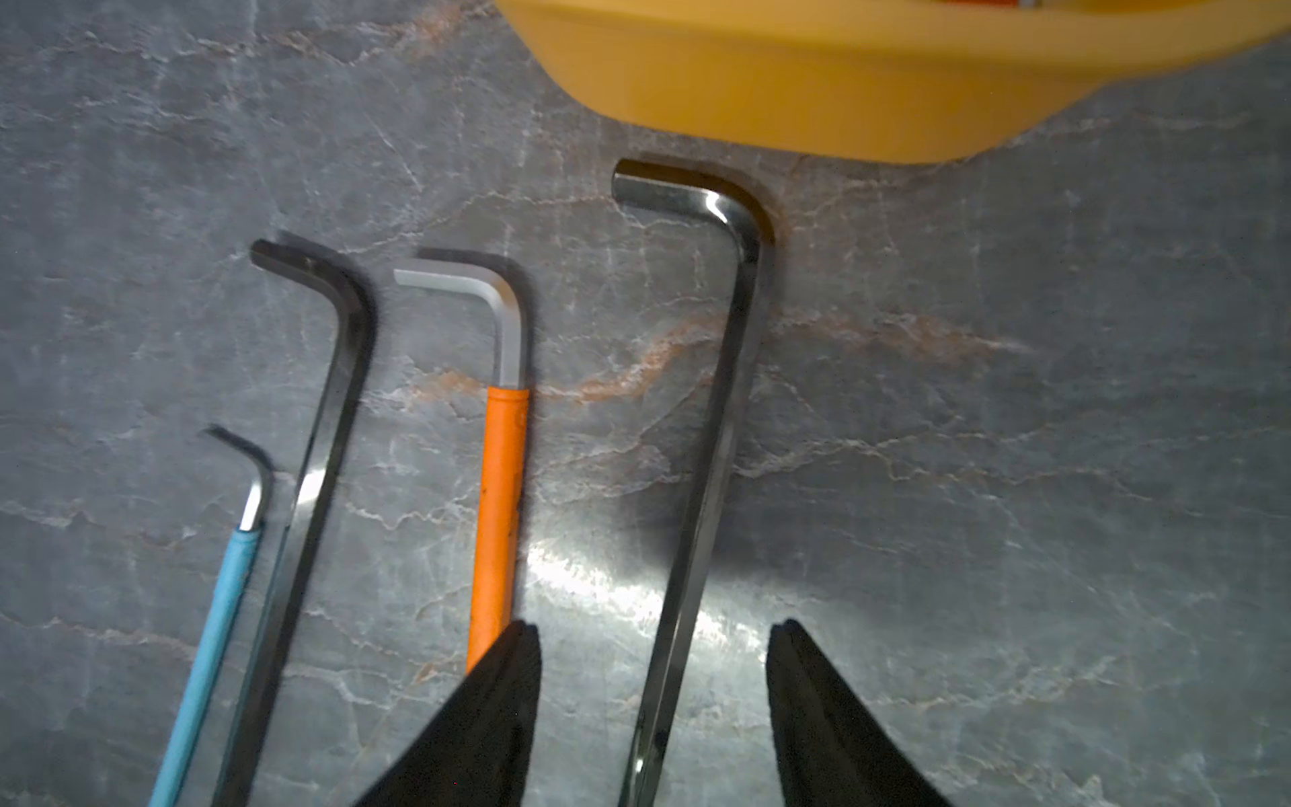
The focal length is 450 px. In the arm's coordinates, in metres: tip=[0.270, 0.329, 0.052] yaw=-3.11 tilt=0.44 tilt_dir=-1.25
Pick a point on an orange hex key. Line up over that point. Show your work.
Orange hex key: at (441, 276)
Spot straight below the gripper: (664, 575)
Gap right in the image ≈ -0.065 m
Gap up in the image ≈ 0.080 m
Image right, in the arm's axes = (cos(yaw), sin(yaw)) = (cos(-3.11), sin(-3.11)) = (-1.000, -0.032)
Image up, in the arm's axes = (-sin(yaw), cos(yaw)) = (0.032, -1.000)
Move = gap right × image right + gap up × image up = -0.065 × (-1.000, -0.032) + 0.080 × (0.032, -1.000) = (0.068, -0.078) m
New position = tip + move = (0.270, 0.329) + (0.068, -0.078) = (0.338, 0.251) m
Distance to move = √(0.068² + (-0.078)²) = 0.103 m
Lined up already (within 0.02 m)? 0.103 ≥ 0.02, so no
